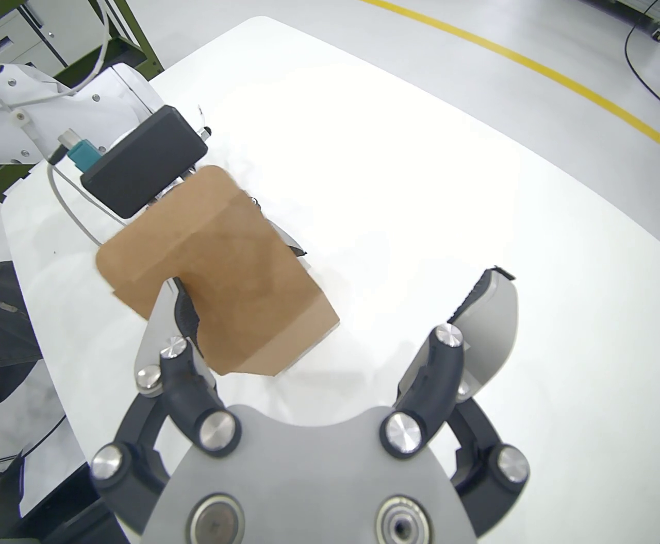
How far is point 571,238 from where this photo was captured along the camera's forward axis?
246mm

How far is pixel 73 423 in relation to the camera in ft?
0.809

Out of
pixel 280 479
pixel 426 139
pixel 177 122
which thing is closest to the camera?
pixel 280 479

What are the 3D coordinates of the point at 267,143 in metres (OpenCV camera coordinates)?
(-0.068, -0.167, 0.339)

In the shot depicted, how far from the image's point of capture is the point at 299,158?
1.063 ft

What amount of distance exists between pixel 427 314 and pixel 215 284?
0.656 feet

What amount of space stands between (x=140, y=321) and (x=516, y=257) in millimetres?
418

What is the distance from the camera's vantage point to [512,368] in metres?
0.216

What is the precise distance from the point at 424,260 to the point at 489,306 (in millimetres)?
194

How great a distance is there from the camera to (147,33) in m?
1.778

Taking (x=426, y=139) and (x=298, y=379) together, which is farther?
(x=426, y=139)

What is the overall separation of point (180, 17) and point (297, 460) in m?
2.876

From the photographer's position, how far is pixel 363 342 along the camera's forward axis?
9.47 inches

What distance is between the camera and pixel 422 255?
262 mm

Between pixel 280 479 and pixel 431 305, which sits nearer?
pixel 280 479

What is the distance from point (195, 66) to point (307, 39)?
0.205 m

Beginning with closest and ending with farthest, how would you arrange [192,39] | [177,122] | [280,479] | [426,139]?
1. [280,479]
2. [177,122]
3. [426,139]
4. [192,39]

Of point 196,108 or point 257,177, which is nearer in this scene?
point 257,177

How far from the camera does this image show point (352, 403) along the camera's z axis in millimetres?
224

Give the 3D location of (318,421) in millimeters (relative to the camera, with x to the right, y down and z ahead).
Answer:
(1, 143, 222)

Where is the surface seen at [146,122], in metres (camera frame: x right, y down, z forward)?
(-0.095, -0.080, 0.134)

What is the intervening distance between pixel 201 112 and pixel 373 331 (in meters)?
0.408

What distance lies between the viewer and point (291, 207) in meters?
0.301
